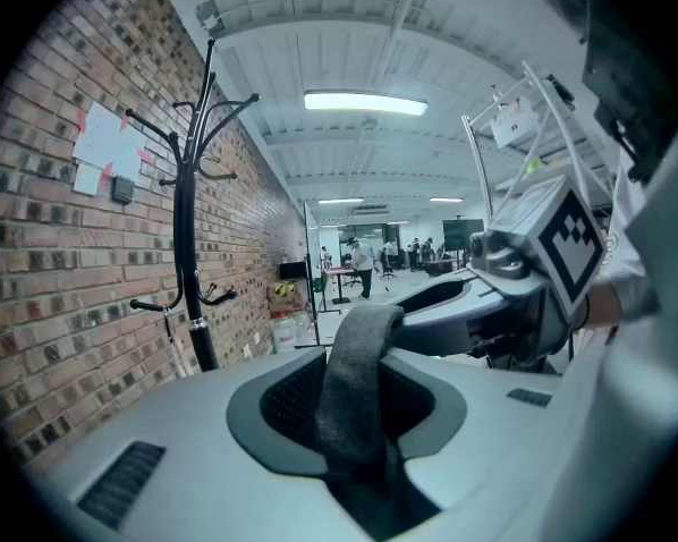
Tell me: the spot at (311, 179) or the spot at (450, 217), which is nearer the camera? Reply in plain English. Of the spot at (311, 179) and the spot at (450, 217), the one in front from the camera's view is the spot at (311, 179).
Can you tell how far the spot at (248, 313) is from the camera? A rough figure will do. Reply in plain English. Relative to the camera, the spot at (248, 313) sits at a depth of 4 ft.
Judging from the image, how far is the strap @ (355, 382) from the spot at (450, 217)? A rough figure will do. Reply in plain English. distance from the strap @ (355, 382) to the spot at (450, 217) is roughly 16 ft
Let me know the depth of the spot at (454, 150). A rough figure will do. Reply in plain English. The spot at (454, 150) has a depth from the camera of 7 ft.
Pick the farther one: the spot at (468, 159) or the strap @ (355, 382). Reply in plain English. Out of the spot at (468, 159) and the strap @ (355, 382), the one further from the camera is the spot at (468, 159).
What's the camera's distance to the spot at (420, 132)? A rough figure will do. Reply in plain English. The depth of the spot at (420, 132) is 6 ft.
